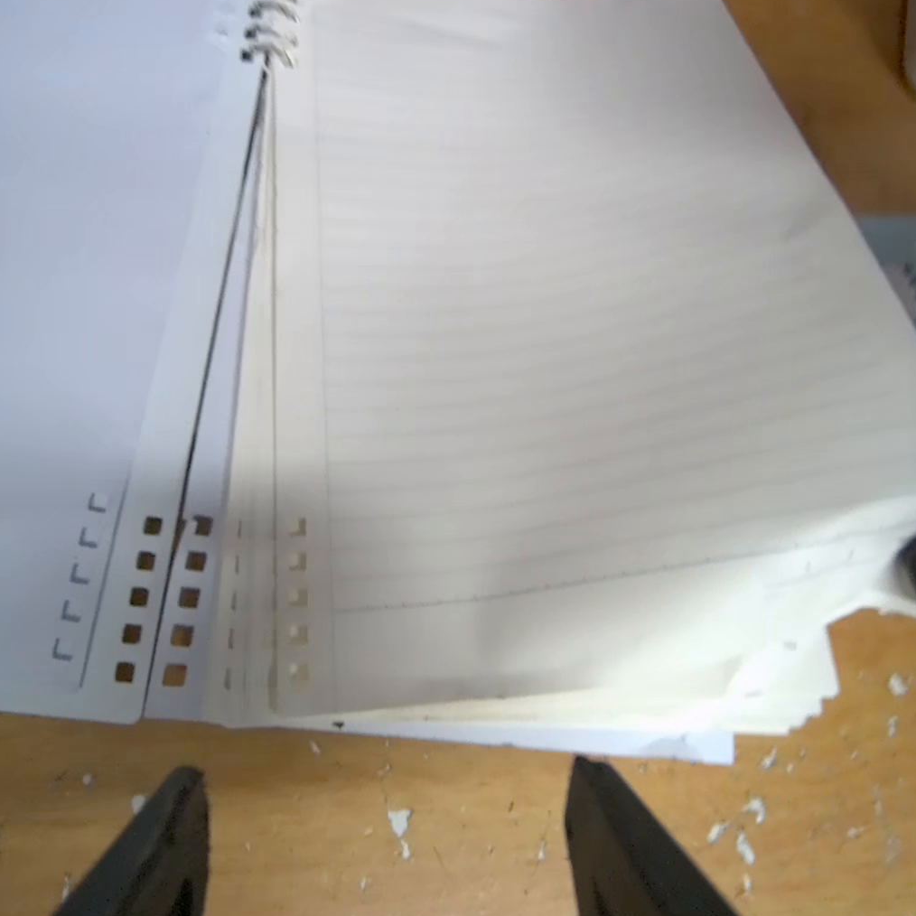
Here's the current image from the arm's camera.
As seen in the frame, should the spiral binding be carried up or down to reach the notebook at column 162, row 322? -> down
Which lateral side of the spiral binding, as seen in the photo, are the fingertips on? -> right
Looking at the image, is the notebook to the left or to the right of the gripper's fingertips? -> left
